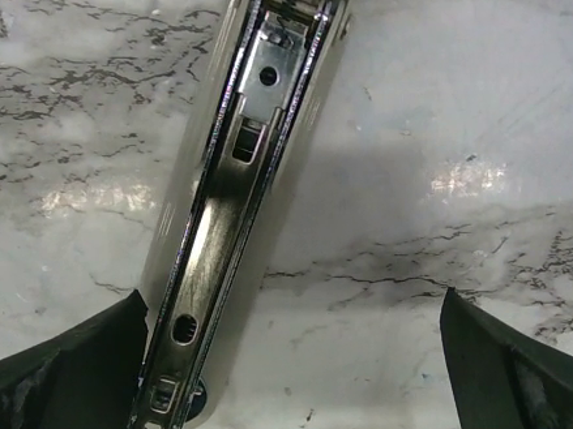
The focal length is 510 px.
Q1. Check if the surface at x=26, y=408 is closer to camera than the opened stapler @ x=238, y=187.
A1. yes

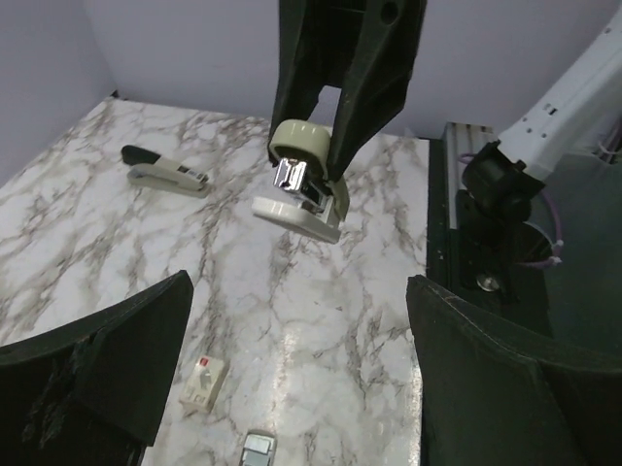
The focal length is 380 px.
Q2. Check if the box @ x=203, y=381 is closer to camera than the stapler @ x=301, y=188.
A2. no

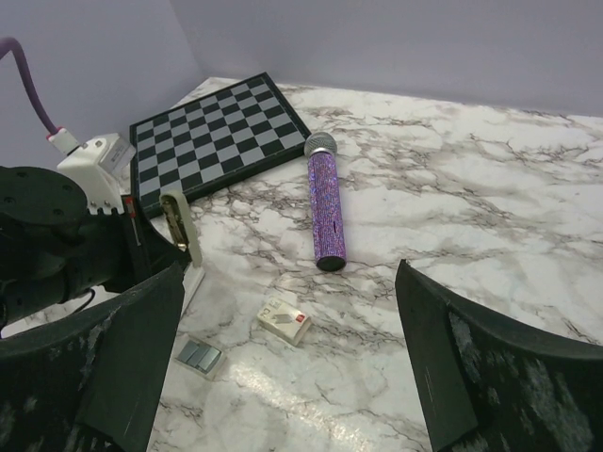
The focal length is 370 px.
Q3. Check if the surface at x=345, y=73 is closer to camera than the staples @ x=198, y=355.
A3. no

